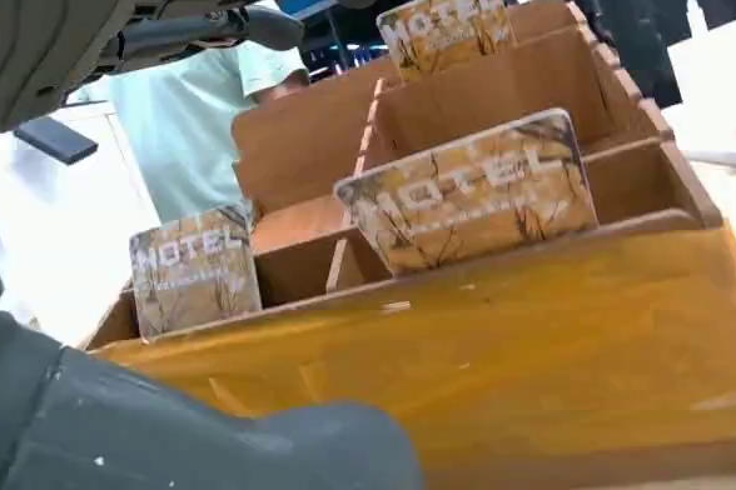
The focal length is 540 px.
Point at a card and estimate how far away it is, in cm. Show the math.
Pixel: (486, 195)
Edges: (359, 226), (582, 166)
Apparent size = √((582 − 359)² + (226 − 166)²) = 231 px
Actual size ≈ 5.4 cm
Depth = focal length × actual size ÷ apparent size = 540 × 5.4 ÷ 231 = 12.6 cm
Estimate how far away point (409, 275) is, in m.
0.15
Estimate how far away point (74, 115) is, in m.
0.66
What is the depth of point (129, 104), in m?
0.88
